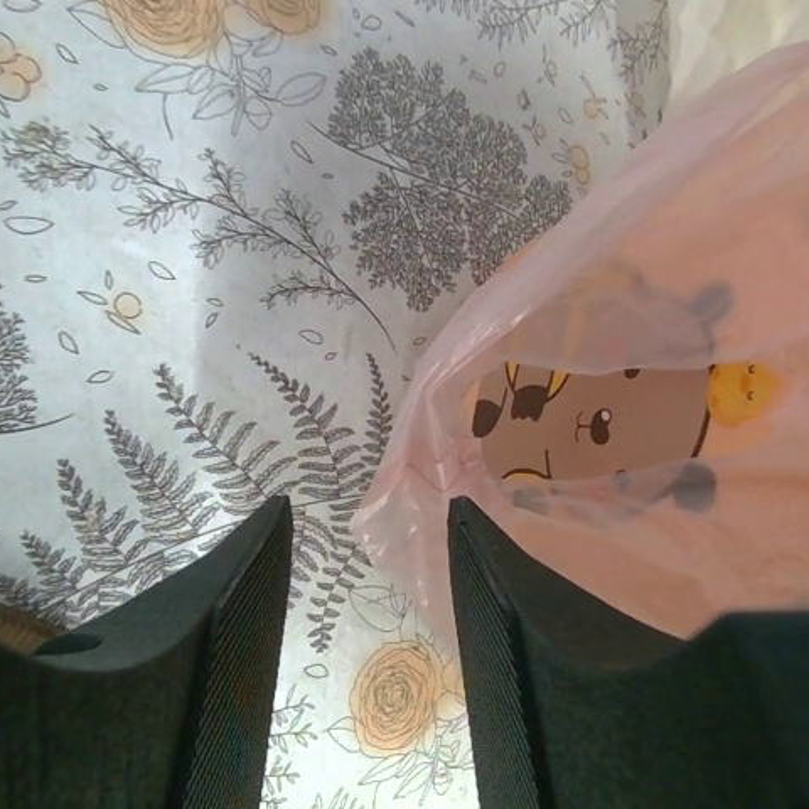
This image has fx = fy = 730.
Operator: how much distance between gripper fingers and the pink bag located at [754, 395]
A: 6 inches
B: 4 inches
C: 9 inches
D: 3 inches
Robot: D
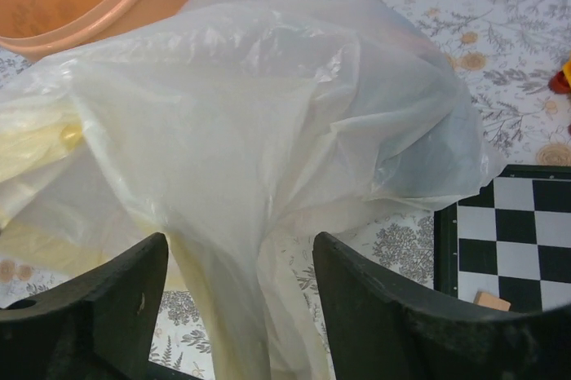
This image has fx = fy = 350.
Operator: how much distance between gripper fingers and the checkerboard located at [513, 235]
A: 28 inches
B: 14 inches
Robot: B
